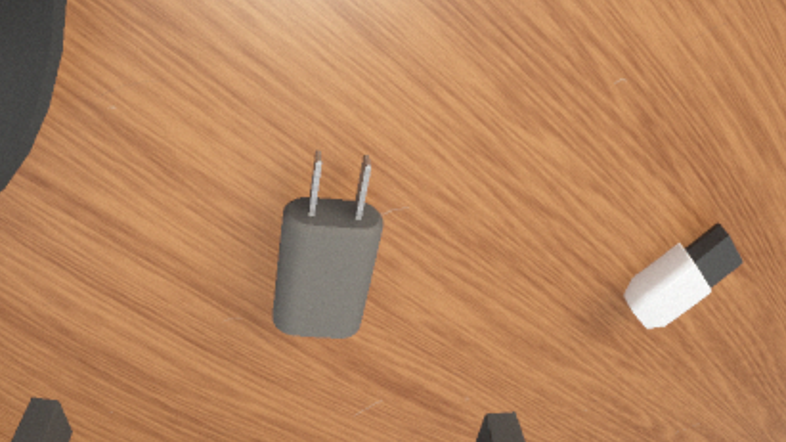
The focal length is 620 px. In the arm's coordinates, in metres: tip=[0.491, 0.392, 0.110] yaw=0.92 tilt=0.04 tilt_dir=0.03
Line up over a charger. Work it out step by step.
Charger: pixel (326, 261)
Where the gripper would land: (275, 252)
Gap right in the picture ~ 0.015 m
Gap up in the picture ~ 0.010 m
Picture right, in the arm's axes = (cos(yaw), sin(yaw)) = (cos(0.92), sin(0.92)) = (0.606, 0.796)
Picture up, in the arm's axes = (-sin(yaw), cos(yaw)) = (-0.796, 0.606)
Move = gap right * picture right + gap up * picture up = 0.015 * (0.606, 0.796) + 0.010 * (-0.796, 0.606) = (0.001, 0.018) m
Goal = tip + move = (0.491, 0.392) + (0.001, 0.018) = (0.492, 0.410) m
Distance to move = sqrt(0.001**2 + 0.018**2) = 0.018 m
Lined up before moving (within 0.02 m)? 0.018 < 0.02, so yes
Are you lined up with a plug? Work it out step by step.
Plug: pixel (681, 278)
Where the gripper would land: (275, 252)
Gap right in the picture ~ 0.136 m
Gap up in the picture ~ -0.007 m
Picture right, in the arm's axes = (cos(yaw), sin(yaw)) = (cos(0.92), sin(0.92)) = (0.606, 0.796)
Picture up, in the arm's axes = (-sin(yaw), cos(yaw)) = (-0.796, 0.606)
Move = gap right * picture right + gap up * picture up = 0.136 * (0.606, 0.796) + (-0.007) * (-0.796, 0.606) = (0.088, 0.104) m
Goal = tip + move = (0.491, 0.392) + (0.088, 0.104) = (0.579, 0.496) m
Distance to move = sqrt(0.088**2 + 0.104**2) = 0.136 m
Lined up (within 0.02 m)? 0.136 >= 0.02, so no
